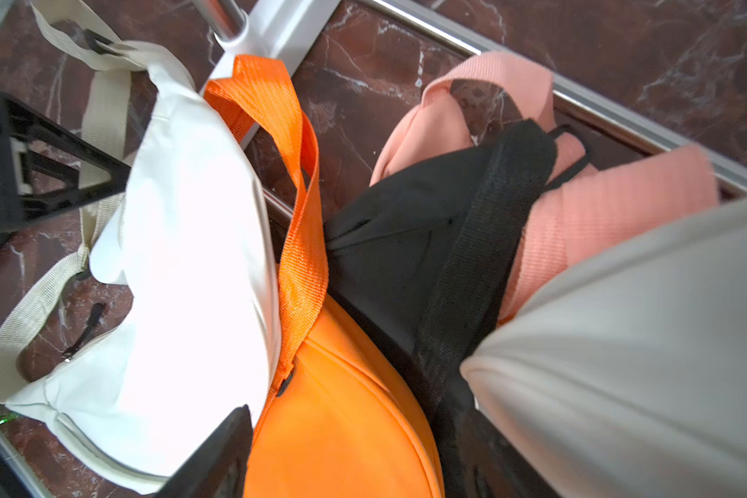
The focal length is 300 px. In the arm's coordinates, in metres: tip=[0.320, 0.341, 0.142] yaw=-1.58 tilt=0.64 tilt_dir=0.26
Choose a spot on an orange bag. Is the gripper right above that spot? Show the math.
Orange bag: pixel (342, 442)
Going straight down, the gripper lands at: (379, 369)
Offset right in the image ≈ -0.024 m
Offset up in the image ≈ -0.042 m
Image right, in the arm's axes = (cos(yaw), sin(yaw)) = (cos(-1.58), sin(-1.58)) = (-0.009, -1.000)
Image up, in the arm's axes = (-sin(yaw), cos(yaw)) = (1.000, -0.009)
Move = offset right × image right + offset up × image up = -0.024 × (-0.009, -1.000) + (-0.042) × (1.000, -0.009) = (-0.042, 0.024) m
New position = tip + move = (0.320, 0.341) + (-0.042, 0.024) = (0.278, 0.365) m
Length of the move = √((-0.042)² + 0.024²) = 0.048 m
Lined up (within 0.02 m)? 0.048 ≥ 0.02, so no
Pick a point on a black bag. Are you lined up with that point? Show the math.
Black bag: pixel (420, 214)
Going straight down, the gripper lands at: (379, 369)
Offset right in the image ≈ 0.024 m
Offset up in the image ≈ 0.073 m
Image right, in the arm's axes = (cos(yaw), sin(yaw)) = (cos(-1.58), sin(-1.58)) = (-0.009, -1.000)
Image up, in the arm's axes = (-sin(yaw), cos(yaw)) = (1.000, -0.009)
Move = offset right × image right + offset up × image up = 0.024 × (-0.009, -1.000) + 0.073 × (1.000, -0.009) = (0.073, -0.025) m
New position = tip + move = (0.320, 0.341) + (0.073, -0.025) = (0.393, 0.316) m
Length of the move = √(0.073² + (-0.025)²) = 0.077 m
Lined up (within 0.02 m)? 0.077 ≥ 0.02, so no
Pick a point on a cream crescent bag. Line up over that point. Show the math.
Cream crescent bag: pixel (187, 259)
Going straight down, the gripper lands at: (379, 369)
Offset right in the image ≈ -0.105 m
Offset up in the image ≈ 0.056 m
Image right, in the arm's axes = (cos(yaw), sin(yaw)) = (cos(-1.58), sin(-1.58)) = (-0.009, -1.000)
Image up, in the arm's axes = (-sin(yaw), cos(yaw)) = (1.000, -0.009)
Move = offset right × image right + offset up × image up = -0.105 × (-0.009, -1.000) + 0.056 × (1.000, -0.009) = (0.057, 0.104) m
New position = tip + move = (0.320, 0.341) + (0.057, 0.104) = (0.377, 0.445) m
Length of the move = √(0.057² + 0.104²) = 0.119 m
Lined up before the move (within 0.02 m)? 0.119 ≥ 0.02, so no
